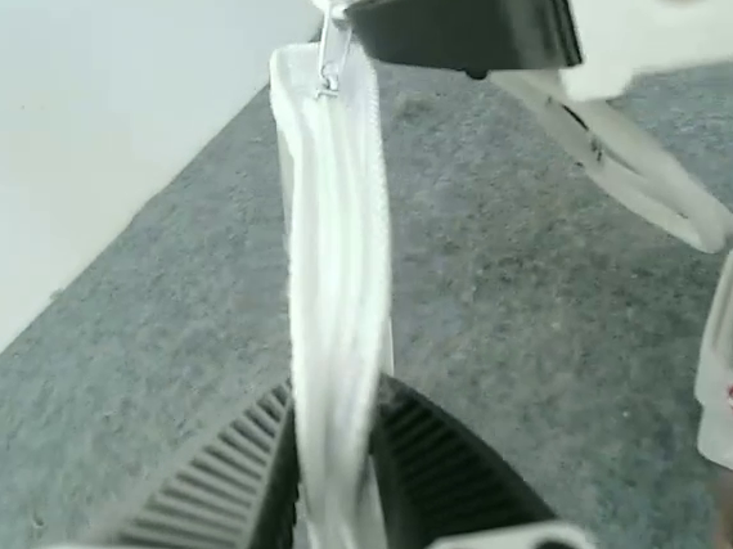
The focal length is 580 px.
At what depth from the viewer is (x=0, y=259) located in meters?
0.474

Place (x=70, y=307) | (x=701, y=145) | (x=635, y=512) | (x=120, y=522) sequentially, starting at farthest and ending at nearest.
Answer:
1. (x=70, y=307)
2. (x=701, y=145)
3. (x=635, y=512)
4. (x=120, y=522)

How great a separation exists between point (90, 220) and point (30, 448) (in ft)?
0.710

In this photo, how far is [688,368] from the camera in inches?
10.37

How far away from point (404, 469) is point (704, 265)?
26.4 centimetres

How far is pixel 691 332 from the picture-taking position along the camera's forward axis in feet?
0.894

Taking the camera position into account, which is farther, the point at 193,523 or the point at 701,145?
the point at 701,145

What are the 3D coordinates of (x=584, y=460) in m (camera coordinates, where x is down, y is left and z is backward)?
(0.082, -0.096, -0.255)

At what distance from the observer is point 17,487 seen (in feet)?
1.190

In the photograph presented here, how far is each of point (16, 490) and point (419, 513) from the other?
0.375m

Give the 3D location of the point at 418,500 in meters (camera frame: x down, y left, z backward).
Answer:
(0.031, -0.007, -0.080)

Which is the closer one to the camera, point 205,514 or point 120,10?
point 205,514

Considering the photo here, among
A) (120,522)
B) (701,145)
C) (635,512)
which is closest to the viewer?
(120,522)

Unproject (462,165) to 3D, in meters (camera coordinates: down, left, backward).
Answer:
(-0.075, -0.065, -0.396)

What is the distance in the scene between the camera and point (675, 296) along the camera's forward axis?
28.7 centimetres

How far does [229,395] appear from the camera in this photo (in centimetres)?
34.7

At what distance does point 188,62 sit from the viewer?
1.838 ft

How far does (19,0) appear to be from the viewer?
1.443 feet

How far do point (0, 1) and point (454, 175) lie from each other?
0.355 m

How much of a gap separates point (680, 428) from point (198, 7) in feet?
1.743

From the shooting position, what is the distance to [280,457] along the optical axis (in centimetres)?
9.3

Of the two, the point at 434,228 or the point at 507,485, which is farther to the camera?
the point at 434,228

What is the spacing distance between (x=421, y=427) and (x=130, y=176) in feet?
1.683
